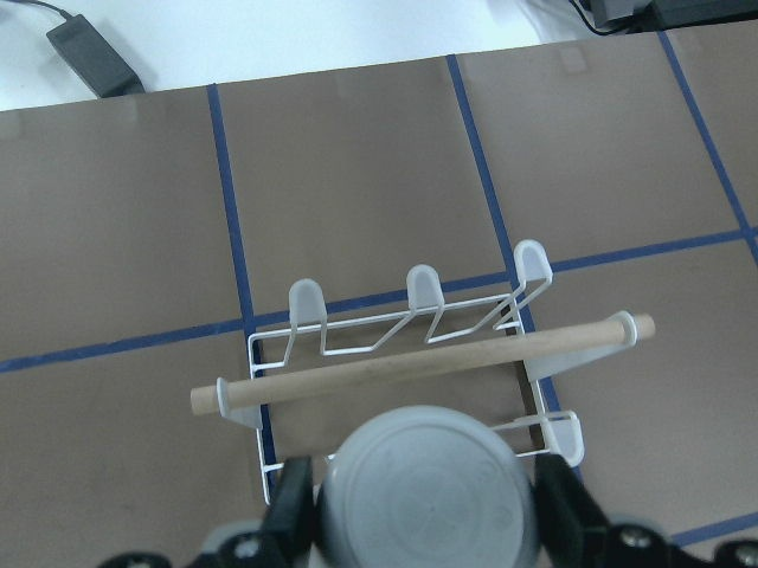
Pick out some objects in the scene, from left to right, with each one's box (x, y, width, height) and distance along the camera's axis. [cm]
1. black power adapter: [46, 14, 98, 84]; 58.1 cm
2. wooden dowel: [191, 315, 464, 100]; 28.5 cm
3. white wire rack: [217, 240, 420, 263]; 29.7 cm

